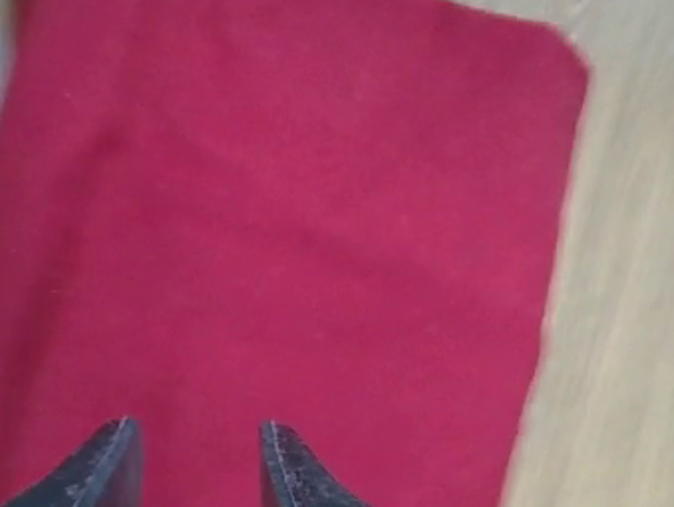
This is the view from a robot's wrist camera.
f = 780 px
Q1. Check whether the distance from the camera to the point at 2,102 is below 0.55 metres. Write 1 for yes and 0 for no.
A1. 1

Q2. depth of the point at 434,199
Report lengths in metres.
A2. 0.331 metres, roughly.

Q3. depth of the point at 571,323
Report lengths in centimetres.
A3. The point at 571,323 sits about 37.0 centimetres away.

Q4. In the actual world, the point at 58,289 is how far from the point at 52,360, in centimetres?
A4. That's roughly 2.3 centimetres.

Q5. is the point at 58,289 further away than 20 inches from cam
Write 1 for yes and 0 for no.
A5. 0

